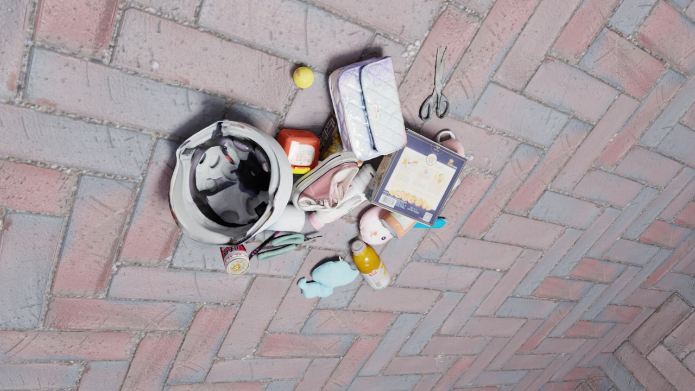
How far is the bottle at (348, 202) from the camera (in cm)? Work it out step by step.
Opposite edges: (314, 228), (375, 172)
Real size across the view ≈ 19.6 cm
Size in the image = √((375 − 314)² + (228 − 172)²) = 83 px
Focal length ≈ 500 px
Distance = focal length × real size ÷ size in the image = 500 × 19.6 ÷ 83 = 118.1 cm
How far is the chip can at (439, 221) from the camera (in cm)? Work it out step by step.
Opposite edges: (381, 220), (460, 182)
Real size across the view ≈ 22.1 cm
Size in the image = √((460 − 381)² + (220 − 182)²) = 88 px
Distance = focal length × real size ÷ size in the image = 500 × 22.1 ÷ 88 = 125.6 cm
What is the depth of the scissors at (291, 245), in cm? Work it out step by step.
Opposite edges: (257, 259), (322, 235)
Real size across the view ≈ 16.8 cm
Size in the image = √((322 − 257)² + (259 − 235)²) = 69 px
Distance = focal length × real size ÷ size in the image = 500 × 16.8 ÷ 69 = 121.7 cm
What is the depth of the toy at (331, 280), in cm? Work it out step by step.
Opposite edges: (302, 294), (350, 264)
Real size across the view ≈ 15.3 cm
Size in the image = √((350 − 302)² + (294 − 264)²) = 57 px
Distance = focal length × real size ÷ size in the image = 500 × 15.3 ÷ 57 = 134.2 cm
